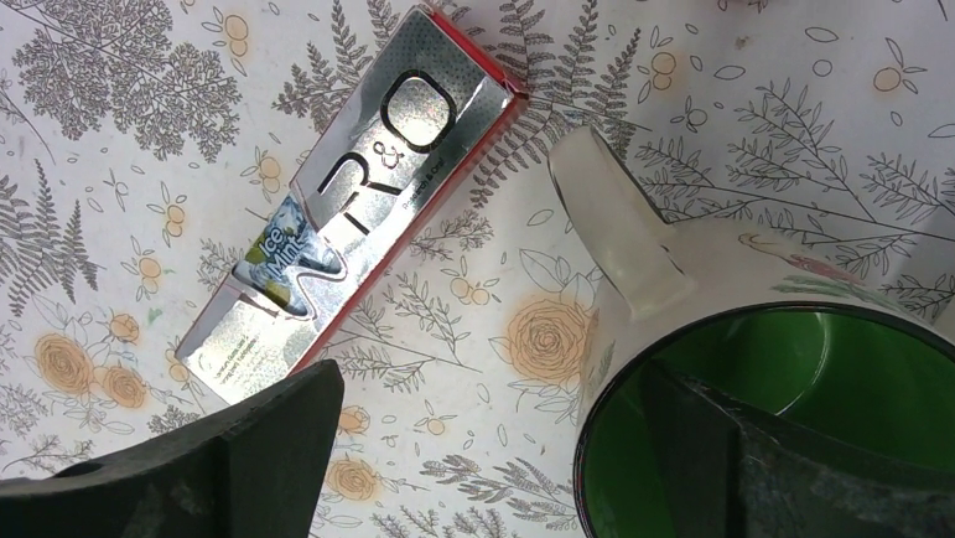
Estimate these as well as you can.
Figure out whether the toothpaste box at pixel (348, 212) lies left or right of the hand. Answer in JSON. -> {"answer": "left"}
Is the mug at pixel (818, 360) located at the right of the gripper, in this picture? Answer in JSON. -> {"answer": true}
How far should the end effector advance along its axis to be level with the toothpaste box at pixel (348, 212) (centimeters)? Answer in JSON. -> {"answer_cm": 7.4}
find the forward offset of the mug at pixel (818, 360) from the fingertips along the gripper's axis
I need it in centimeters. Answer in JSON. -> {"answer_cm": 4.2}
